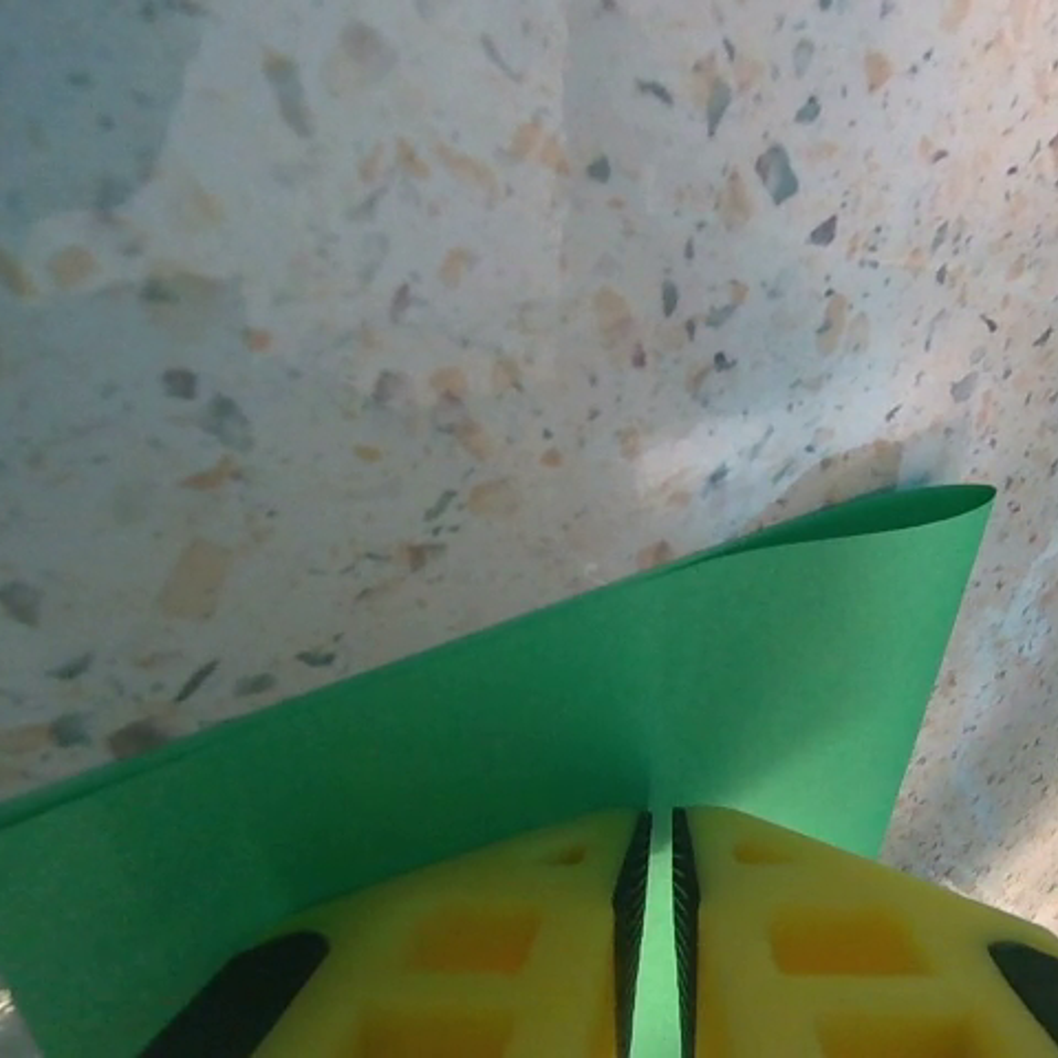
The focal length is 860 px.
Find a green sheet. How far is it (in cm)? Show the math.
Position in the image: (754, 673)
Edge pixels: (6, 979), (943, 647)
Span in pixels = sqrt((943 - 6)^2 + (979 - 647)^2) = 994 px
Actual span: about 9.9 cm
Distance = focal length * actual span / span in pixels = 860 * 9.9 / 994 = 8.6 cm
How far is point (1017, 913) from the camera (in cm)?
22.7
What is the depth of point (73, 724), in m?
0.050
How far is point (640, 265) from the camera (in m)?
0.061
